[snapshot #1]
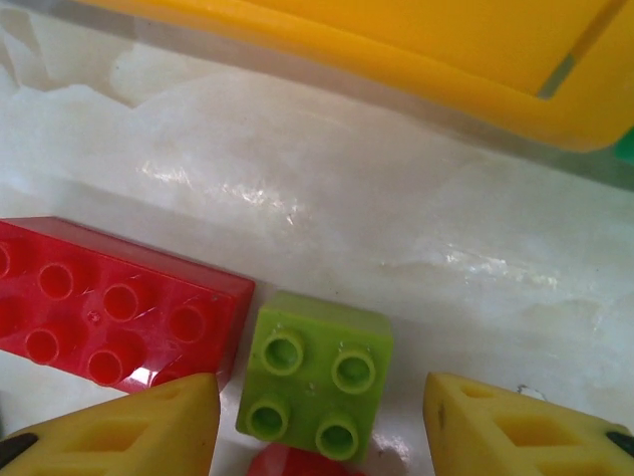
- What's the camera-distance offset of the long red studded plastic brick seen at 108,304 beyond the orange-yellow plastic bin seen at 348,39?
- 0.021 m
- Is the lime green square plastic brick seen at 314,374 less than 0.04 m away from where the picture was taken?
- no
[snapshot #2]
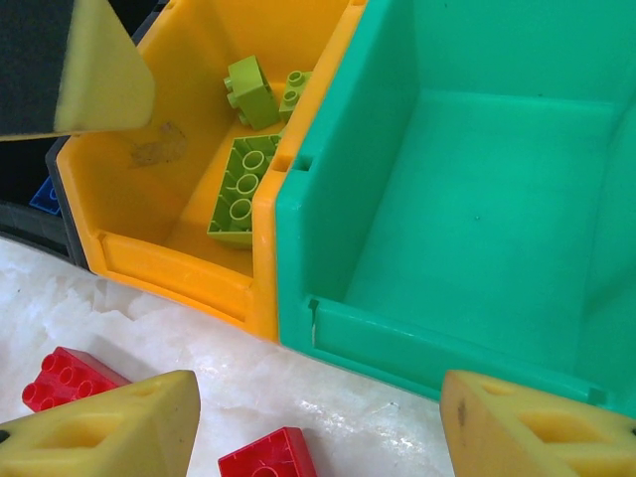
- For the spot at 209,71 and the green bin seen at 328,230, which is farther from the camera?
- the spot at 209,71
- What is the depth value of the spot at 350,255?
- 0.182 m
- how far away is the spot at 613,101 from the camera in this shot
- 0.192 m
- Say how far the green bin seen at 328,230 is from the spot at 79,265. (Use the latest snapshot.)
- 0.150 m
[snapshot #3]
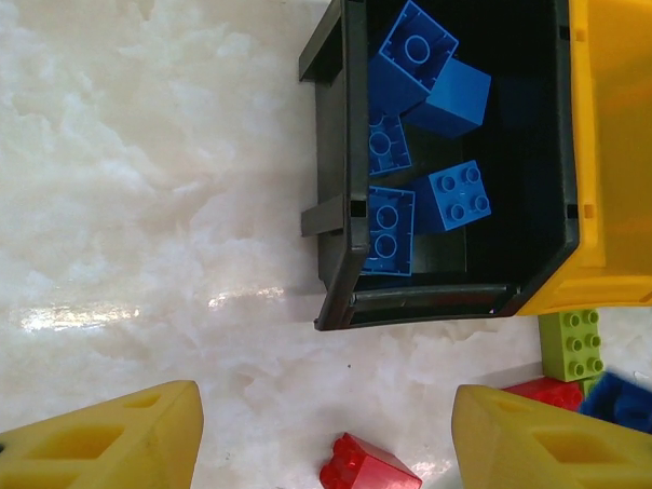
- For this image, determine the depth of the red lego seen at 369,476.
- 0.217 m
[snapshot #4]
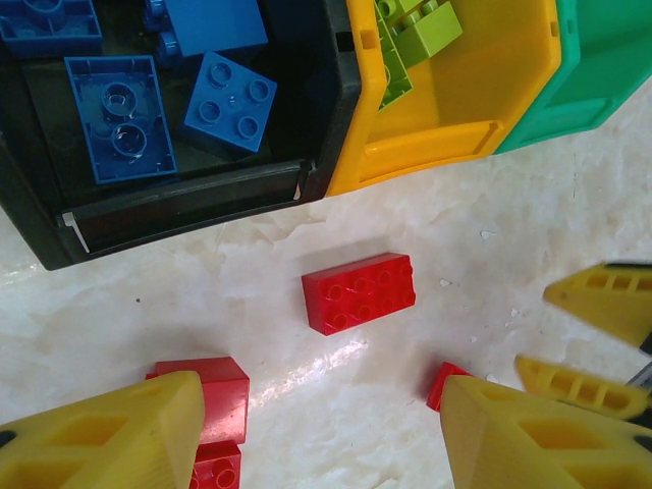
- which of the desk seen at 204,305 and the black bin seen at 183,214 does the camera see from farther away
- the desk
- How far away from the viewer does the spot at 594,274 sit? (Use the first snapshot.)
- 0.101 m
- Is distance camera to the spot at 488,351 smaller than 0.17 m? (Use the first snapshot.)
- yes
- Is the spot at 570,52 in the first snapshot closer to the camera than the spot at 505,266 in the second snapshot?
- yes
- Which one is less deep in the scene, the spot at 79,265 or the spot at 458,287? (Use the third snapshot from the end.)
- the spot at 458,287
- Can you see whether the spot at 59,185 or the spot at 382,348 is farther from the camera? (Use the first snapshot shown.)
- the spot at 59,185
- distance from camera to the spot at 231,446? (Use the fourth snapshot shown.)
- 0.182 m
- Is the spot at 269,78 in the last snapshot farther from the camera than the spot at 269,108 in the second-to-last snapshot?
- no
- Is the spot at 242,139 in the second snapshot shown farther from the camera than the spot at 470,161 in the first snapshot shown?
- yes
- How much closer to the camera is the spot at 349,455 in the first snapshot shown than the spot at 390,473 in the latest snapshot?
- 0.185 m
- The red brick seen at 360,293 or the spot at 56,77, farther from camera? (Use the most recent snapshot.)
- the red brick seen at 360,293
